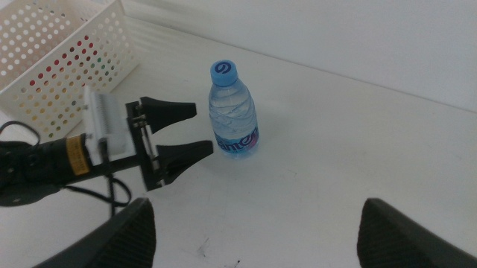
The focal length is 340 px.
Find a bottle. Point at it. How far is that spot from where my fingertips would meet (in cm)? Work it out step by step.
Where the fingertips would meet: pixel (257, 223), depth ≈ 11.9 cm
Bottle: pixel (232, 112), depth ≈ 43.3 cm
Forward = object depth - fingertip depth = 43.3 - 11.9 = 31.4 cm
Right of the fingertips ≈ -1.4 cm
Down from the fingertips ≈ -5.9 cm
Distance = √(forward² + right² + down²) = √(31.4² + (-1.4)² + (-5.9)²) = 32.0 cm
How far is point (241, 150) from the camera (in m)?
0.50
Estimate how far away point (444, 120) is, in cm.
53.7
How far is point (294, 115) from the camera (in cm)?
57.0
